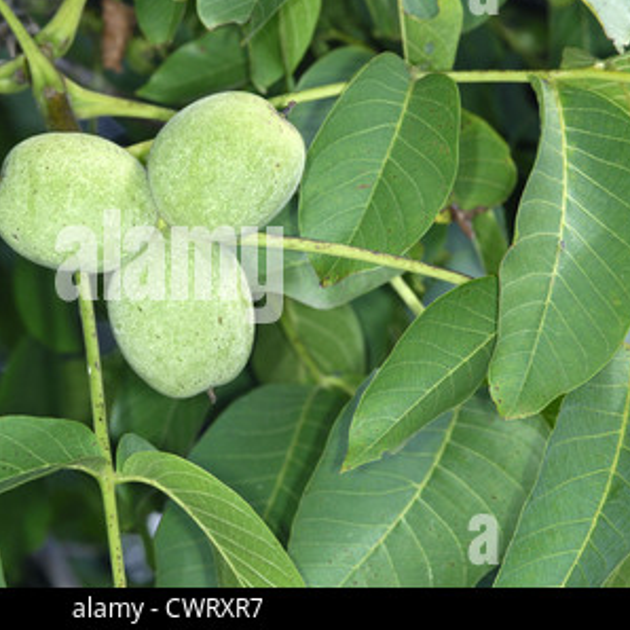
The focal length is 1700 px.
Q: Before I do anything, I need to know how wide the thin stalk @ (102, 430) is. (in m)
A: 0.005 meters
Q: Estimate the green walnut fruit @ (182, 316)'s real width, not how big it looks in the image. (in m)
A: 0.043 meters
Q: Determine the physical width of the cluster of three walnuts. (in m)
A: 0.083 meters
Q: the depth at the thin stalk @ (102, 430), in m?
A: 0.520 meters
